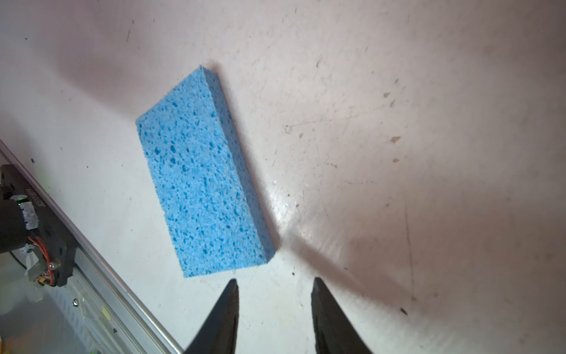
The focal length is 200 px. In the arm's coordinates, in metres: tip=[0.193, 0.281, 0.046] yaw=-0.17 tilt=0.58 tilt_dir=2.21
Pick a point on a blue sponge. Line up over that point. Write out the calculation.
Blue sponge: pixel (219, 232)
Going straight down, the gripper lands at: (292, 257)
Offset right in the image ≈ -0.045 m
Offset up in the image ≈ 0.014 m
Image right, in the arm's axes = (cos(yaw), sin(yaw)) = (cos(-0.17), sin(-0.17)) = (0.986, -0.169)
Image up, in the arm's axes = (-sin(yaw), cos(yaw)) = (0.169, 0.986)
Move = offset right · image right + offset up · image up = -0.045 · (0.986, -0.169) + 0.014 · (0.169, 0.986) = (-0.042, 0.021) m
New position = tip + move = (0.193, 0.281) + (-0.042, 0.021) = (0.151, 0.302) m
Distance to move = √((-0.042)² + 0.021²) = 0.047 m
Lined up before the move (within 0.02 m)? 0.047 ≥ 0.02, so no
